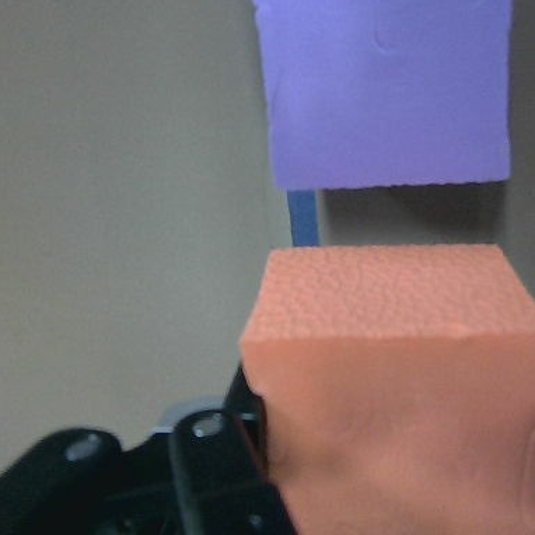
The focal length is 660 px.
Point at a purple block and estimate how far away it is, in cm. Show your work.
Location: (385, 16)
Opposite edges: (262, 58), (508, 43)
Size in the image = √((508 - 262)² + (58 - 43)²) = 246 px
Physical size ≈ 5.6 cm
Distance = focal length · physical size / size in the image = 660 · 5.6 / 246 = 15.0 cm
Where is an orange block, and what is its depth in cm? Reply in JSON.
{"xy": [401, 363], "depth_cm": 12.7}
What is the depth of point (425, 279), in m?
0.15
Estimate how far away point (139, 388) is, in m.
0.27
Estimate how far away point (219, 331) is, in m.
0.26
